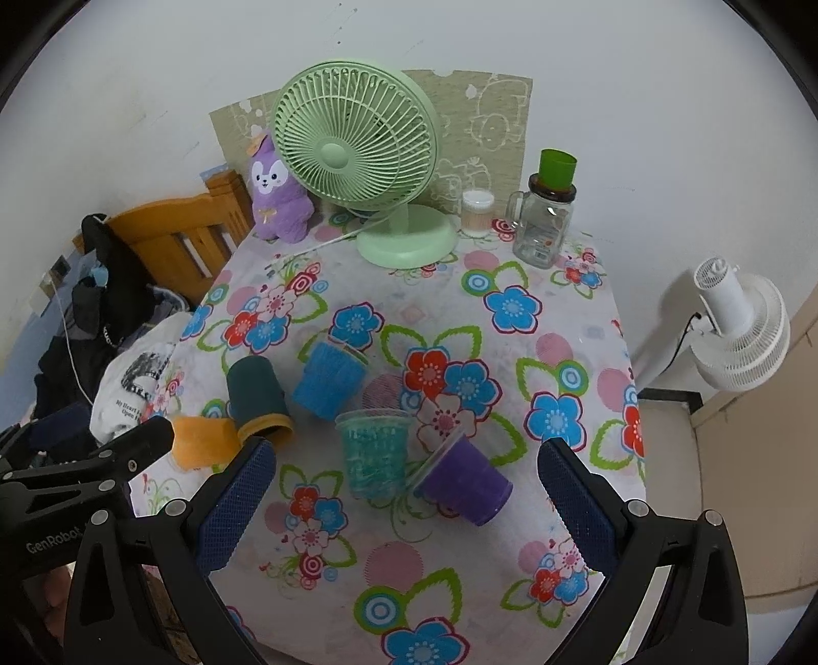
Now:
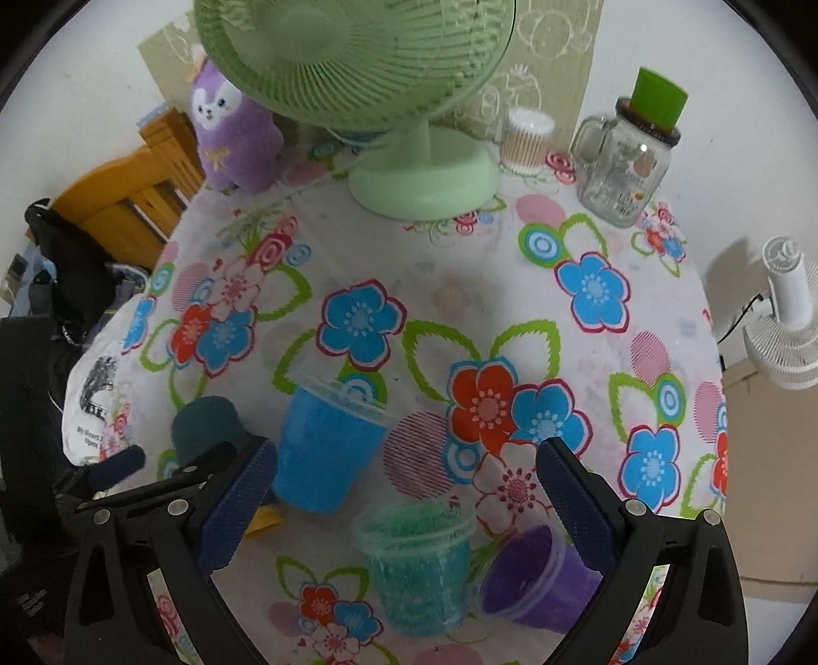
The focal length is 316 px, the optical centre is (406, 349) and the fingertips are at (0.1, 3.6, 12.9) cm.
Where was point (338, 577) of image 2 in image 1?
[321, 478]
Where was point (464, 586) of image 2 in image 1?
[403, 470]
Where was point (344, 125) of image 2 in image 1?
[353, 207]
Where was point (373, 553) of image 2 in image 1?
[345, 423]
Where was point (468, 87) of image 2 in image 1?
[419, 186]
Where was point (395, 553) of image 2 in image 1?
[359, 423]
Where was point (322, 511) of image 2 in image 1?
[321, 417]
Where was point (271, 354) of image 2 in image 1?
[298, 342]
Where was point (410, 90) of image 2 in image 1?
[387, 191]
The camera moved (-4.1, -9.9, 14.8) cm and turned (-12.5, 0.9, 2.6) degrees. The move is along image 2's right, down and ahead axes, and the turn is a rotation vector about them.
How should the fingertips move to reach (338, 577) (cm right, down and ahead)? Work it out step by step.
Same point in image 1: (321, 478)
Lens distortion: too large to triangulate
Estimated depth ≈ 18.9 cm
Right of the camera ≈ -5.2 cm
Down from the camera ≈ 17.3 cm
Offset = (right, down, depth) - fingertips = (-5.2, 17.3, 18.9) - (0.1, 3.6, 12.9) = (-5.3, 13.7, 6.0) cm
If I closed now, would that point be between the fingertips? no
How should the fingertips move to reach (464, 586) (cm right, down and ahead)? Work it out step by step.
Same point in image 1: (403, 470)
Lens distortion: too large to triangulate
Estimated depth ≈ 14.3 cm
Right of the camera ≈ 3.3 cm
Down from the camera ≈ 13.8 cm
Offset = (right, down, depth) - fingertips = (3.3, 13.8, 14.3) - (0.1, 3.6, 12.9) = (3.2, 10.2, 1.4) cm
If I closed now, would that point be between the fingertips? no
